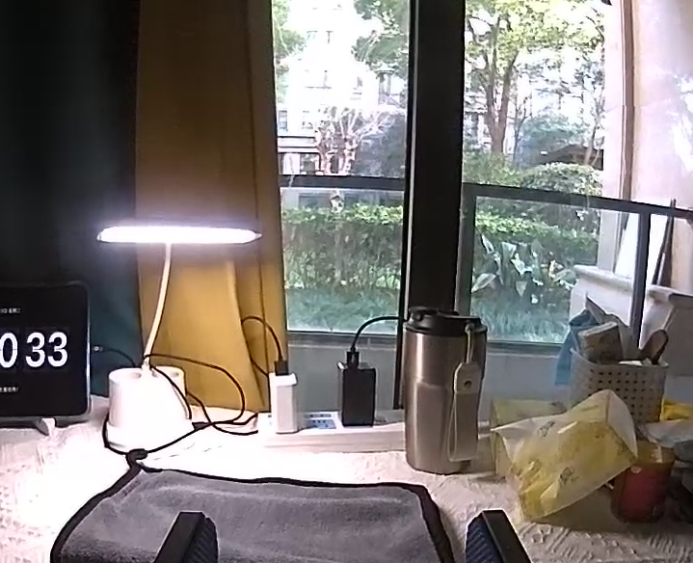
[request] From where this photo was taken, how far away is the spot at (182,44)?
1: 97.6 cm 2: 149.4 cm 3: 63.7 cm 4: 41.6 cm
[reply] 3
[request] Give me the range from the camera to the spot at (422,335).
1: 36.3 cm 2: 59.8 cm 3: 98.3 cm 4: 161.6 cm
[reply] 2
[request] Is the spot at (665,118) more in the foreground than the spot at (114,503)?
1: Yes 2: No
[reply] 2
